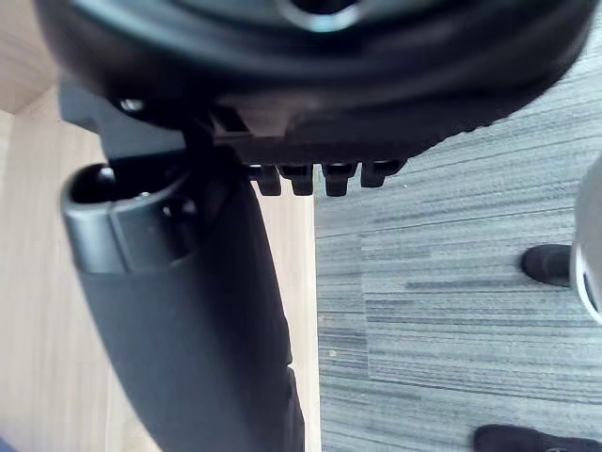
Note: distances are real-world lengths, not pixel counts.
pixel 56,434 ↔ pixel 350,169 distance	0.431 metres
pixel 382,365 ↔ pixel 501,379 distance	0.211 metres
pixel 388,168 ↔ pixel 50,341 distance	0.432 metres
pixel 501,379 depth	0.505 metres
depth gap pixel 56,434 vs pixel 350,169	0.203 metres
